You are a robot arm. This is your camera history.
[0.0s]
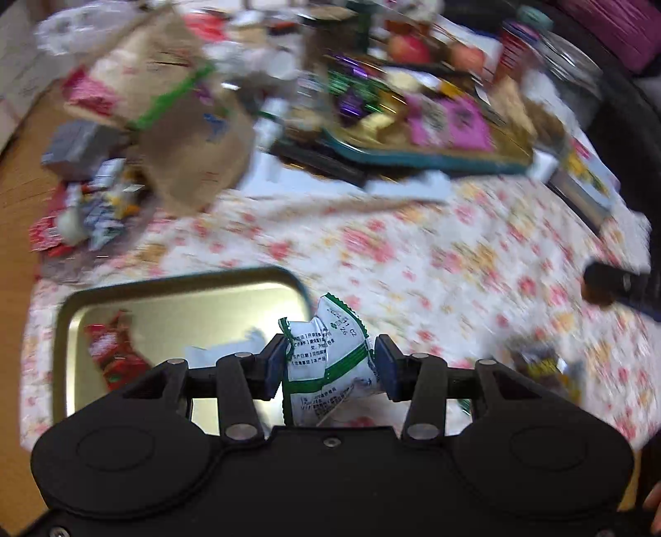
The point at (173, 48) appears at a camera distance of 237 mm.
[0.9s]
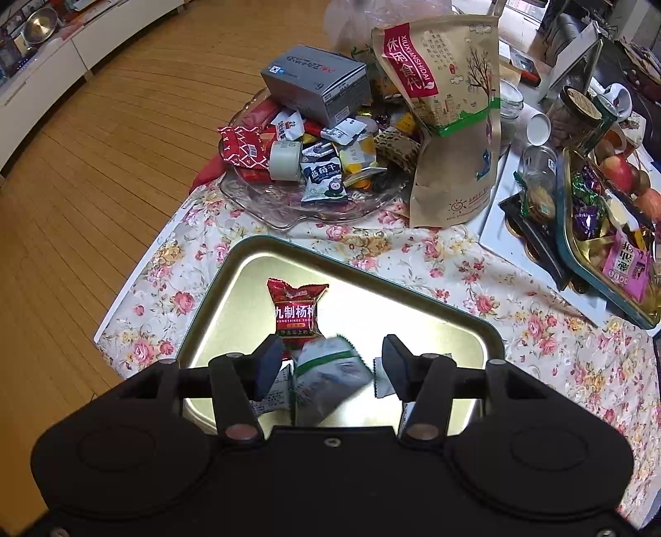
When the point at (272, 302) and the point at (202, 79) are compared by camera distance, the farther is the point at (202, 79).
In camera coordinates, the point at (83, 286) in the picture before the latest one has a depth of 266 mm.
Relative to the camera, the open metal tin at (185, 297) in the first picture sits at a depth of 285 mm.
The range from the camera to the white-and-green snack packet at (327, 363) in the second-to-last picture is 139 mm.
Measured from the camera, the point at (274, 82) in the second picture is 334 mm away.
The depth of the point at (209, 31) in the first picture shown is 383 mm.
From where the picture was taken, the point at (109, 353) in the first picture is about 229 mm away.
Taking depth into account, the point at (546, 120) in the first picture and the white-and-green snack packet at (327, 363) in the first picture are 480 mm apart.
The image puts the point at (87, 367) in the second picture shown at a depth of 552 mm.
